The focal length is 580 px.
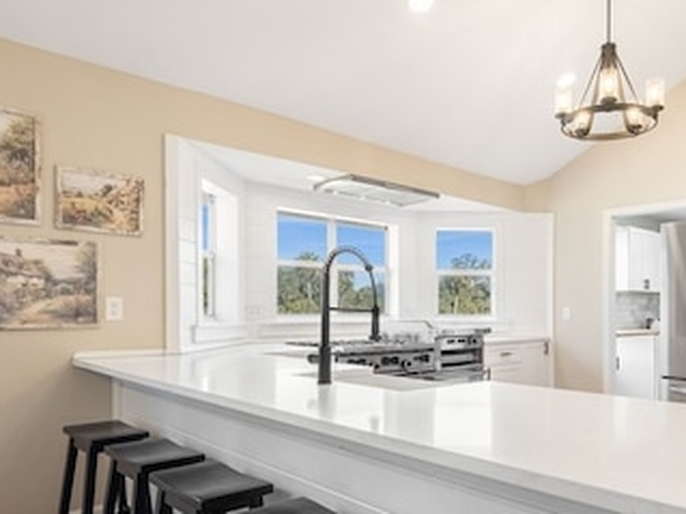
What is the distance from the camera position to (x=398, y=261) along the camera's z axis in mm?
5705

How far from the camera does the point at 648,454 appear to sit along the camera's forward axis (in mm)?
987

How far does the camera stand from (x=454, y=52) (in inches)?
154

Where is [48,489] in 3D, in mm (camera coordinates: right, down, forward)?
(-1470, 1222, 3277)

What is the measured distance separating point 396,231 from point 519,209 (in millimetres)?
1248

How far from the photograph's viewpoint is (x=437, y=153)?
4.92 m

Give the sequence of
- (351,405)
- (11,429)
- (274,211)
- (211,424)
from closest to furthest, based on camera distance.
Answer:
1. (351,405)
2. (211,424)
3. (11,429)
4. (274,211)

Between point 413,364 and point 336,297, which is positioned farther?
point 336,297

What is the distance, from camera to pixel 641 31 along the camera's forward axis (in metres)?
3.96

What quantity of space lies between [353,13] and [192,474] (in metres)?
2.61

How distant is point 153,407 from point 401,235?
3197 mm

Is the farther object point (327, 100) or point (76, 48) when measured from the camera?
point (327, 100)

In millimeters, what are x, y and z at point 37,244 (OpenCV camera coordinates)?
(-1468, -36, 3333)

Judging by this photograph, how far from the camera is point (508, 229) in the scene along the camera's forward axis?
5660mm

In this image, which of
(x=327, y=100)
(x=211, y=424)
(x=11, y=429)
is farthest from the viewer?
(x=327, y=100)

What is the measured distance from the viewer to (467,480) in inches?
50.7

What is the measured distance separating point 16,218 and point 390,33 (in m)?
2.23

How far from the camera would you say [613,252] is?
16.2ft

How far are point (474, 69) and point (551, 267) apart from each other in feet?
7.27

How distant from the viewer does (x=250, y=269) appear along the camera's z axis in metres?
4.69

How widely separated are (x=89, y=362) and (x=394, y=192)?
2302 millimetres

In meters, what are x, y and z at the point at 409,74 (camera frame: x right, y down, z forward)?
(0.49, -1.22, 4.03)

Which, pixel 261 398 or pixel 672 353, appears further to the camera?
pixel 672 353
